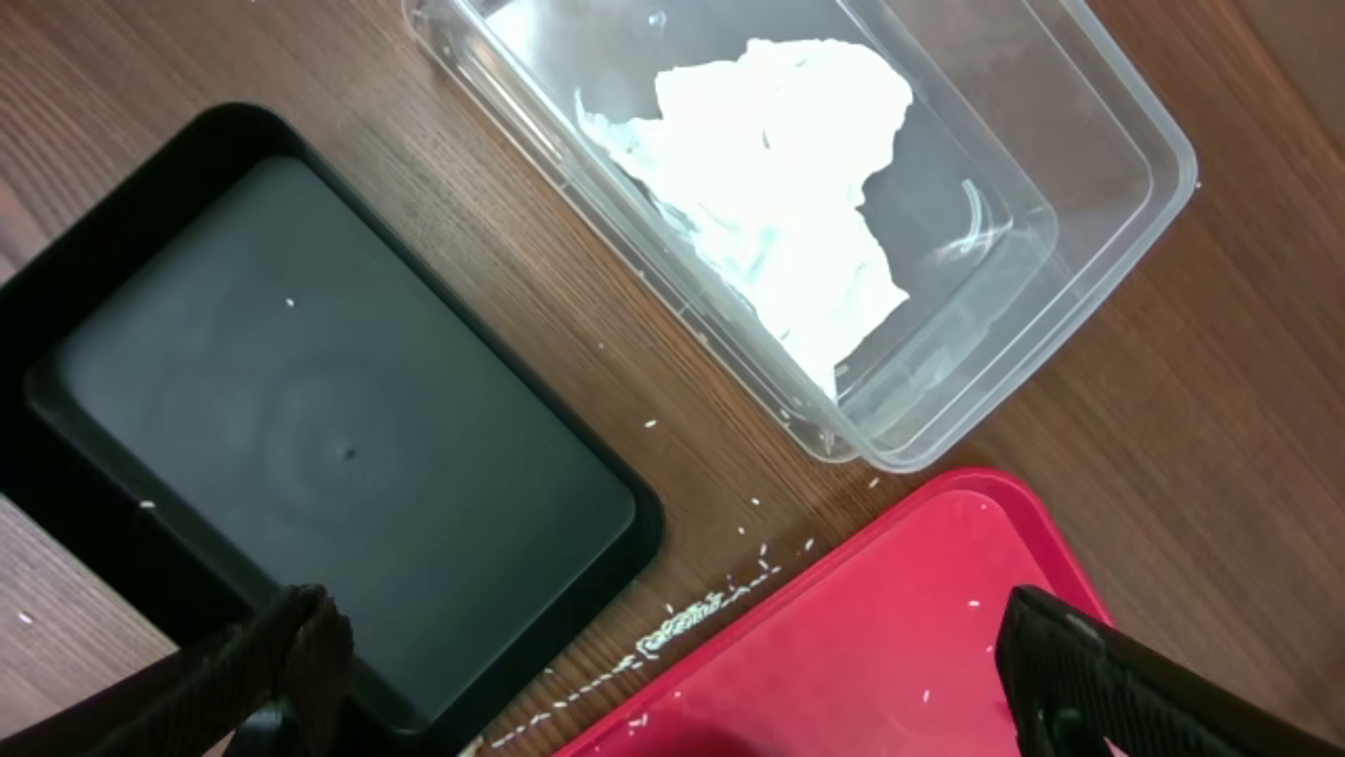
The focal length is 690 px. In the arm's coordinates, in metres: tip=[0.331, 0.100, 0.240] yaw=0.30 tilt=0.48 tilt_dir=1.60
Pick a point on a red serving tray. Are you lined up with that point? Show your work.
Red serving tray: pixel (847, 671)
Spot straight below the gripper: (602, 449)
Error right in the image ≈ 0.131 m
Error up in the image ≈ -0.120 m
Image right, in the arm's axes = (cos(yaw), sin(yaw)) = (cos(0.30), sin(0.30)) = (0.955, 0.296)
Image up, in the arm's axes = (-sin(yaw), cos(yaw)) = (-0.296, 0.955)
Move = error right * image right + error up * image up = 0.131 * (0.955, 0.296) + (-0.120) * (-0.296, 0.955) = (0.161, -0.076) m
Goal = tip + move = (0.331, 0.100) + (0.161, -0.076) = (0.492, 0.024) m
Length of the move = sqrt(0.161^2 + (-0.076)^2) = 0.178 m
Lined up (within 0.02 m)? 0.178 >= 0.02, so no
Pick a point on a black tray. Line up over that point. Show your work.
Black tray: pixel (278, 427)
Spot straight below the gripper: (602, 449)
Error right in the image ≈ -0.153 m
Error up in the image ≈ 0.011 m
Image right, in the arm's axes = (cos(yaw), sin(yaw)) = (cos(0.30), sin(0.30)) = (0.955, 0.296)
Image up, in the arm's axes = (-sin(yaw), cos(yaw)) = (-0.296, 0.955)
Move = error right * image right + error up * image up = -0.153 * (0.955, 0.296) + 0.011 * (-0.296, 0.955) = (-0.149, -0.035) m
Goal = tip + move = (0.331, 0.100) + (-0.149, -0.035) = (0.182, 0.065) m
Length of the move = sqrt((-0.149)^2 + (-0.035)^2) = 0.153 m
Lined up before the move (within 0.02 m)? 0.153 >= 0.02, so no
